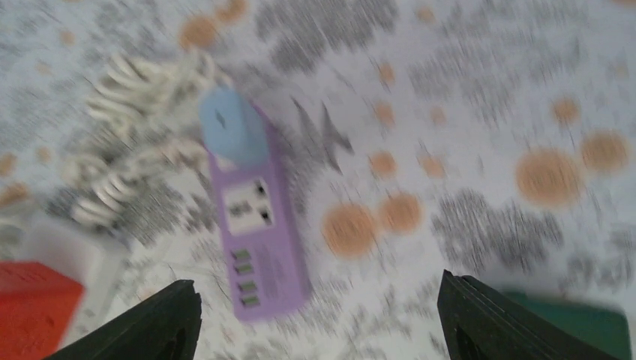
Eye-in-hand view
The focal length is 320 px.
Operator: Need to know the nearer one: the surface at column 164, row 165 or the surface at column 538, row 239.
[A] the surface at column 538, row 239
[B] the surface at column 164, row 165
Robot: [A]
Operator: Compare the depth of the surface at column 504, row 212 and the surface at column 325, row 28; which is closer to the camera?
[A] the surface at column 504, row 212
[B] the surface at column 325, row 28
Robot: [A]
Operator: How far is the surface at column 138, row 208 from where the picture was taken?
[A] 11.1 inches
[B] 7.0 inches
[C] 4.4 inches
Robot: [A]
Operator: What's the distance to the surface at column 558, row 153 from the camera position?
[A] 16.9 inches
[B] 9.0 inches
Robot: [B]
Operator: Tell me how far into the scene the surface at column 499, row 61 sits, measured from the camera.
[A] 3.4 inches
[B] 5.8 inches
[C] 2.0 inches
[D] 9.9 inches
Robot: [D]
